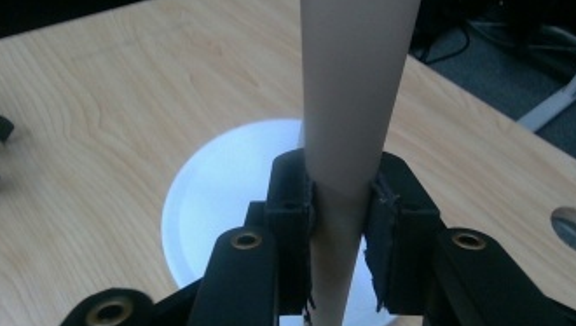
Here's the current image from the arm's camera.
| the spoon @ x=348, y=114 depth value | 2.8 inches. |
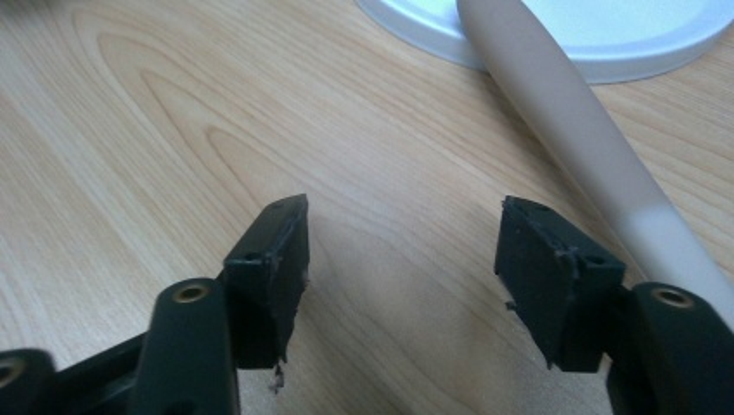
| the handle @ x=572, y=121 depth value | 4.7 inches. |
